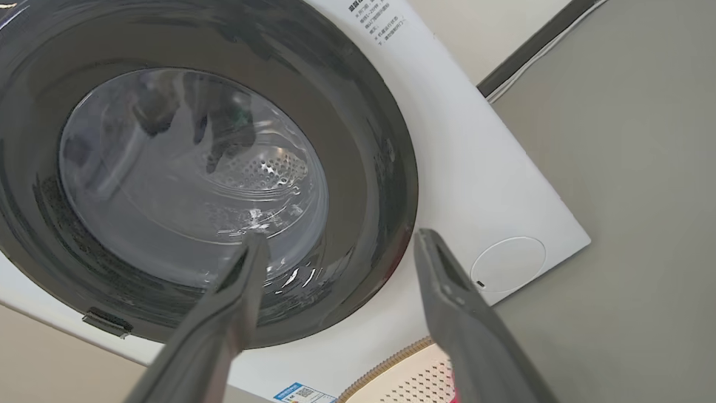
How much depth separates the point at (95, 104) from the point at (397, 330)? 24.6 centimeters.
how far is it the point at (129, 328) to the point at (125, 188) 20.3 centimeters.
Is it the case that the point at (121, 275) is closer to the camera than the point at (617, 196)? Yes.
